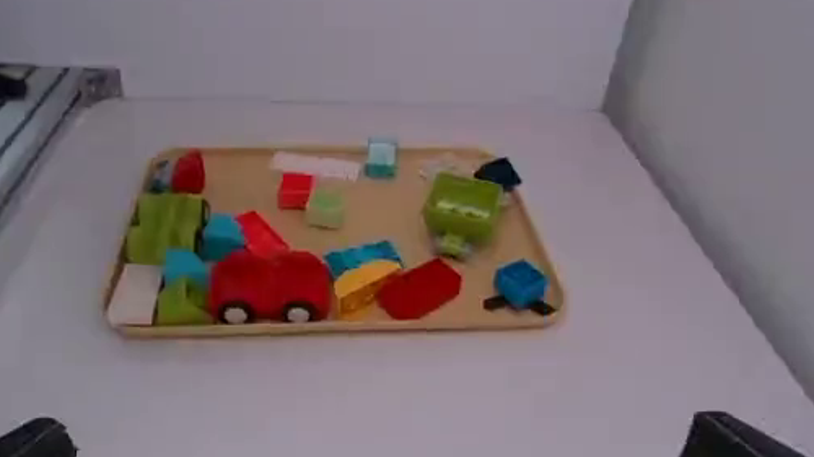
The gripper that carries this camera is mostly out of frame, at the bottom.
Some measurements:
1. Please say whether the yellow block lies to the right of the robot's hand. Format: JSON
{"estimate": false}
